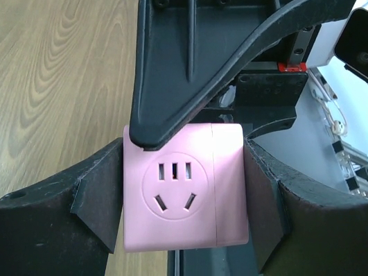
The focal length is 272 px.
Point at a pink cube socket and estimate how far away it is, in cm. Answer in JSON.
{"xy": [181, 188], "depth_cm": 12.8}
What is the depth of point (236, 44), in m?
0.12
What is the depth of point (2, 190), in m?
0.25
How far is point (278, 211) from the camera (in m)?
0.08
